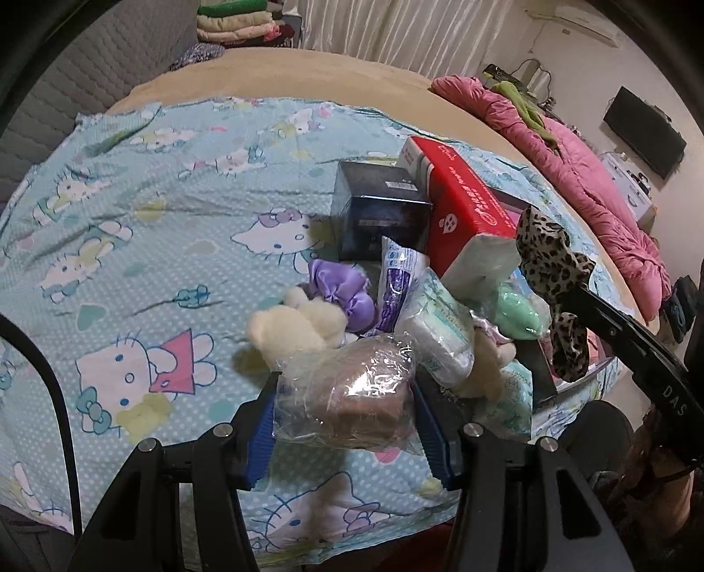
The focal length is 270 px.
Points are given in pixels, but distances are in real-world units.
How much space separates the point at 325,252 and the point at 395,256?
0.231ft

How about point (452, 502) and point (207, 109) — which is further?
point (207, 109)

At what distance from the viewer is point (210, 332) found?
175 mm

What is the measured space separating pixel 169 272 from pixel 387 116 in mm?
541

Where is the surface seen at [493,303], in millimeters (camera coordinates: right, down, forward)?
(125, -4, 211)

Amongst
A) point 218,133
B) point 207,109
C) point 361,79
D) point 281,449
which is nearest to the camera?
point 281,449

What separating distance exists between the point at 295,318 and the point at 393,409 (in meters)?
0.09

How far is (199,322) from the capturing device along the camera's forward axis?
0.576ft

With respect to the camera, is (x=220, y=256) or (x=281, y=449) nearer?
(x=281, y=449)

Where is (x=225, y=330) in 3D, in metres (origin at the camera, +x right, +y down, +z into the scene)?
(-0.089, 0.016, 0.180)

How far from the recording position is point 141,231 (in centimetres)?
20.0

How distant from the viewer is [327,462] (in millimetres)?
148

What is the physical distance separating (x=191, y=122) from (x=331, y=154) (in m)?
0.27

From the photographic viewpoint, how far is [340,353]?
0.12 meters

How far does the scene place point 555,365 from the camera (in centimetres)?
12.9

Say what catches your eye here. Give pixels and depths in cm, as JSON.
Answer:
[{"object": "dark box", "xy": [381, 211], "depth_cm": 21.6}, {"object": "purple satin scrunchie", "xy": [341, 291], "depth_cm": 18.2}, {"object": "green soft ball", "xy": [519, 310], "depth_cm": 19.5}, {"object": "red tissue box", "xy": [462, 211], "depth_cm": 19.2}, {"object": "cartoon-cat bedsheet", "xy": [132, 229], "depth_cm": 19.8}, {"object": "cream plush toy", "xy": [291, 328], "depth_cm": 16.0}]

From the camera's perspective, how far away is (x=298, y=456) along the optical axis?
14.6 cm

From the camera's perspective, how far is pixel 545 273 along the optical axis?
0.441 feet
